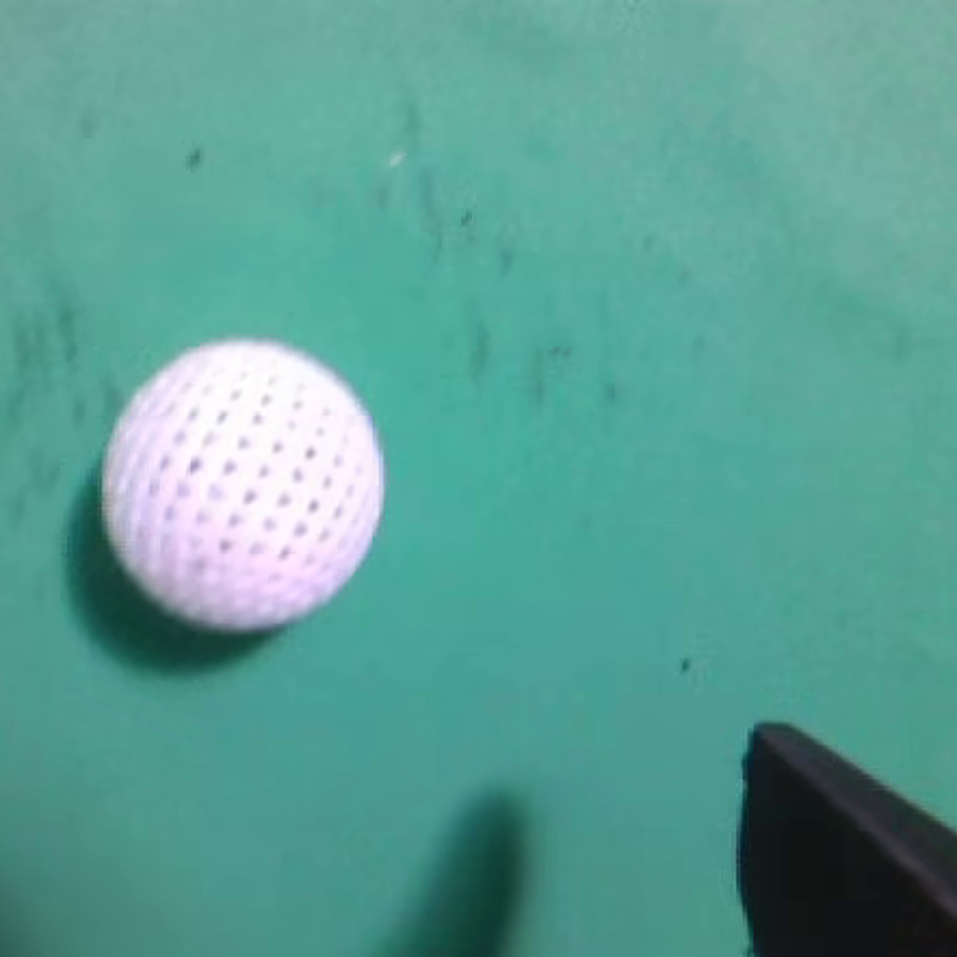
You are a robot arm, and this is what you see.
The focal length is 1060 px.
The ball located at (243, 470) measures 4.1 cm across.
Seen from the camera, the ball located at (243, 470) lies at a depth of 14.0 cm.
